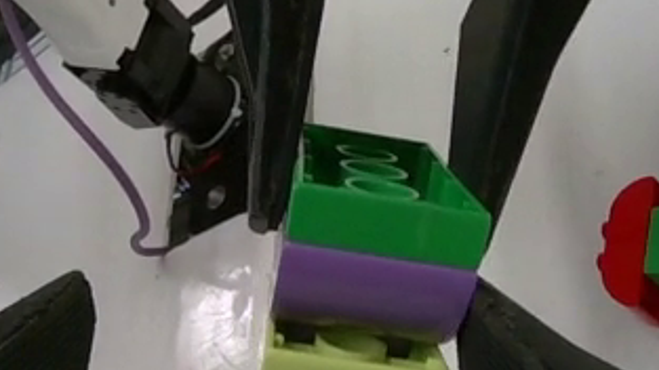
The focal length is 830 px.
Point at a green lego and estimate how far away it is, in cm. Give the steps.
Location: (371, 194)
Edges: (295, 182), (486, 212)
Span in the image = √((486 − 295)² + (212 − 182)²) = 193 px
Real span ≈ 3.0 cm
Distance = focal length × real span / span in the image = 830 × 3.0 / 193 = 12.9 cm
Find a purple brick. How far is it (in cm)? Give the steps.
Location: (329, 284)
Edges: (279, 279), (466, 307)
Span in the image = √((466 − 279)² + (307 − 279)²) = 189 px
Real span ≈ 3.1 cm
Distance = focal length × real span / span in the image = 830 × 3.1 / 189 = 13.6 cm
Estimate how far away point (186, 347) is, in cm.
60.4
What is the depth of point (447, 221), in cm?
12.8
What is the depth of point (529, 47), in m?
0.14
